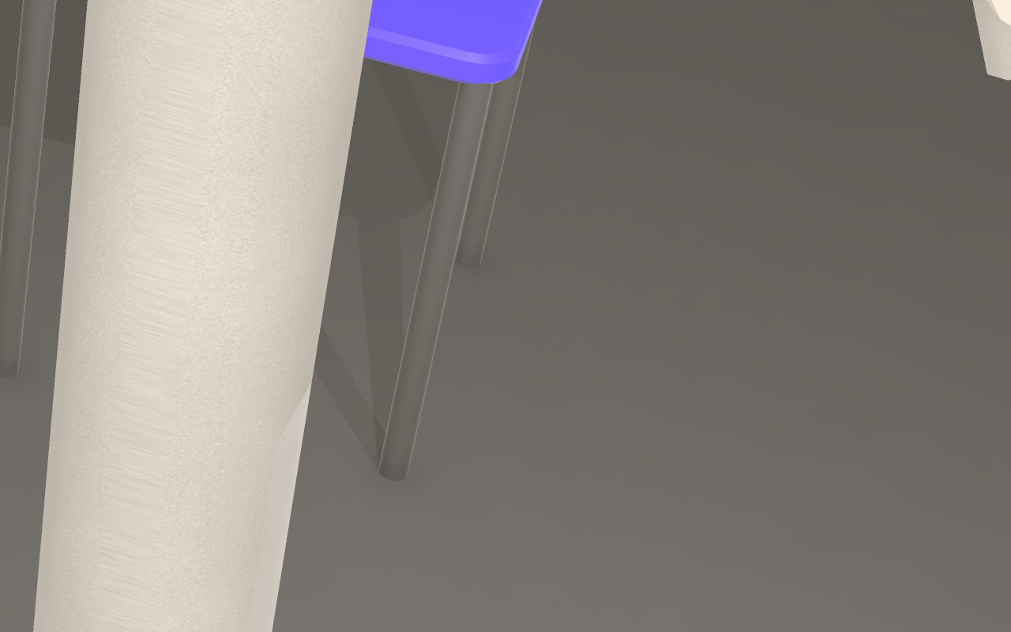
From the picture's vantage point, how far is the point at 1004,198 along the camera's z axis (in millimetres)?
3013

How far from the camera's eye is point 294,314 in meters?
0.69

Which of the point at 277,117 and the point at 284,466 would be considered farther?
the point at 284,466

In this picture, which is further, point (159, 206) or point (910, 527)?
point (910, 527)

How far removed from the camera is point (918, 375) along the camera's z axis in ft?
8.77

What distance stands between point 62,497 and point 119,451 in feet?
0.12

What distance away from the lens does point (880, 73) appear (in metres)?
3.21

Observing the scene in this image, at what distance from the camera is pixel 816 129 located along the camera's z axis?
10.049ft

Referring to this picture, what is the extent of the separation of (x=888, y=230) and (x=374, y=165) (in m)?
0.59

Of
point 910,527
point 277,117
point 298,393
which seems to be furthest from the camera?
point 910,527

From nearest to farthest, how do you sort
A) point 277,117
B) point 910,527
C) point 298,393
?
point 277,117, point 298,393, point 910,527

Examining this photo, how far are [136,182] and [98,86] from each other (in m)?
0.03

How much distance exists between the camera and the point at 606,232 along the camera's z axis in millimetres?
2784

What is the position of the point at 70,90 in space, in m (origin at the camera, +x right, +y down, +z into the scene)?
(-0.482, -0.250, 2.810)

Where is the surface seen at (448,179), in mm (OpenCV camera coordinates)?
(-49, -117, 2175)

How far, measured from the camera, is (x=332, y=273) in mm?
2619

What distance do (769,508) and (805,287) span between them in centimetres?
40.2

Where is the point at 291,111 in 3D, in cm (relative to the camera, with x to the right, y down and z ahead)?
(-5.5, -5.2, 64.7)

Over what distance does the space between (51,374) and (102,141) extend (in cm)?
176.6

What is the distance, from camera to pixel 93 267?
26.88 inches

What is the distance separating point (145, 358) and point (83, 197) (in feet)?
0.15

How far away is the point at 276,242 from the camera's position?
26.43 inches
